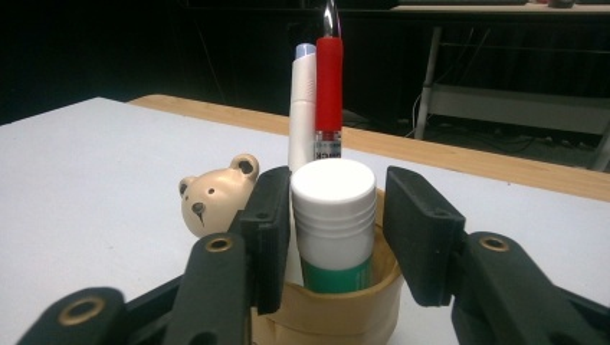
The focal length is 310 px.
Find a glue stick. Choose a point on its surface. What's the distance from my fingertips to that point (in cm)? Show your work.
Where the fingertips would meet: at (330, 190), depth ≈ 11.2 cm
Glue stick: at (334, 222), depth ≈ 7.4 cm
Ahead = object depth − fingertip depth = 7.4 − 11.2 = -3.8 cm
Right of the fingertips ≈ -0.2 cm
Down from the fingertips ≈ 0.5 cm
Distance = √(ahead² + right² + down²) = √((-3.8)² + (-0.2)² + 0.5²) = 3.8 cm
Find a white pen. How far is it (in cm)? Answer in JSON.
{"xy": [302, 108], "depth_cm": 12.9}
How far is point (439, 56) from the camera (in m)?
1.53
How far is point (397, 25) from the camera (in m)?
0.96
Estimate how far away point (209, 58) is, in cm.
137.8
